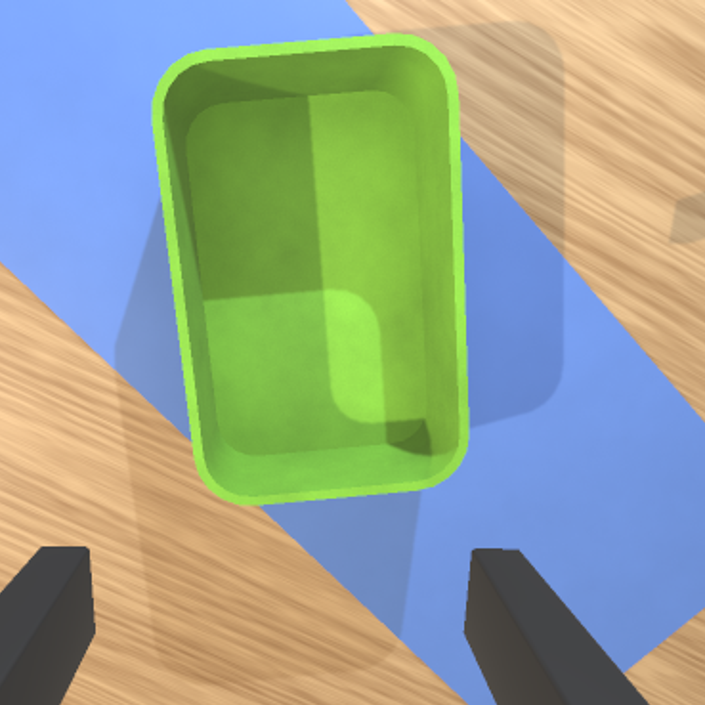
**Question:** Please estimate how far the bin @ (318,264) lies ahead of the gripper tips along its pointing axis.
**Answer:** ~21.8 cm.

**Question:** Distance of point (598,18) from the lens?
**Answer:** ~29.6 cm.

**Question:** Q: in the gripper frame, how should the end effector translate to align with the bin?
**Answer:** Right 2.0 cm, up 5.8 cm.

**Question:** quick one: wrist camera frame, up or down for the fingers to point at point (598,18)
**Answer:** Up.

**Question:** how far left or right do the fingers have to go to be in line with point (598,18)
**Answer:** Right 17.2 cm.

